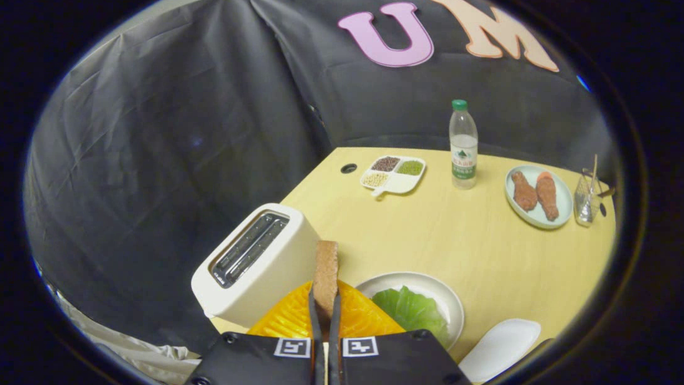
Report the depth value at the spot at (294, 184).
Answer:
92.0 cm.
closer to camera: the spot at (457, 306) or the spot at (370, 192)?
Answer:
The spot at (457, 306).
As seen in the photo, which lies farther from the camera: the spot at (183, 121) or the spot at (226, 267)?
Answer:
The spot at (183, 121).
Estimate the distance between the camera and the spot at (377, 271).
Answer:
33.8 cm.
Please report the distance between the lens and the spot at (273, 235).
Answer:
26.5 cm.
